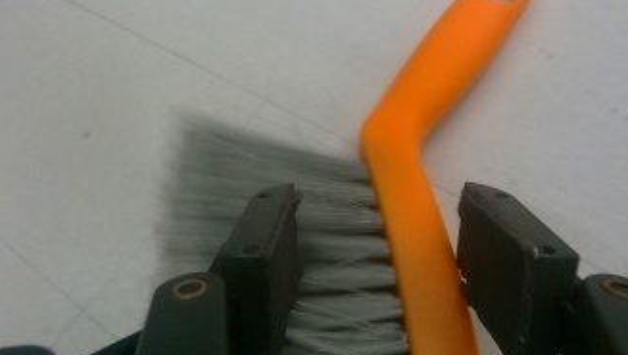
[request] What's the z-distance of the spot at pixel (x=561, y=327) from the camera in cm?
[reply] 6.7 cm.
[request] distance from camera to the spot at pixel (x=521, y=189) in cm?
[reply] 13.0 cm.
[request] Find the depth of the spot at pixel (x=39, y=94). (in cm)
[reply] 17.7 cm.
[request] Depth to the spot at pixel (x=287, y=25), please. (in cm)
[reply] 17.8 cm.
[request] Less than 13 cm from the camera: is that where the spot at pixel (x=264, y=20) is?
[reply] No.
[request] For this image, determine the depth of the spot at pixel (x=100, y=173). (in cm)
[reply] 15.4 cm.
